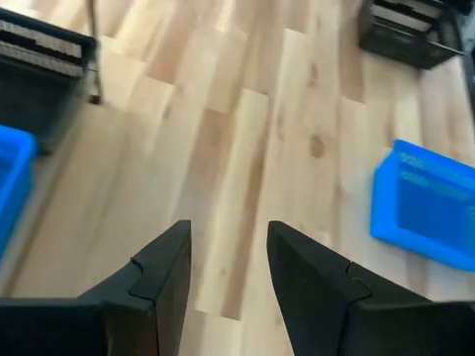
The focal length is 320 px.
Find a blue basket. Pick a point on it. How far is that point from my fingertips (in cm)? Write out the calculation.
Where the fingertips would meet: at (235, 237), depth ≈ 11.0 cm
Blue basket: at (444, 212), depth ≈ 40.6 cm
Forward = object depth - fingertip depth = 40.6 - 11.0 = 29.6 cm
Right of the fingertips ≈ 29.5 cm
Down from the fingertips ≈ 2.1 cm
Straight-line distance = √(forward² + right² + down²) = √(29.6² + 29.5² + 2.1²) = 41.8 cm
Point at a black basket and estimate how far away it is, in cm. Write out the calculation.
Position in the image: (409, 20)
Edges: (358, 34), (459, 34)
Span in pixels = 459 - 358 = 101 px
Physical span ≈ 16.0 cm
Depth = focal length × physical span / span in pixels = 320 × 16.0 / 101 = 50.7 cm
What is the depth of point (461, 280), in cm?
37.6
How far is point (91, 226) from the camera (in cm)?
31.7
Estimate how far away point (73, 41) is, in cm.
29.6
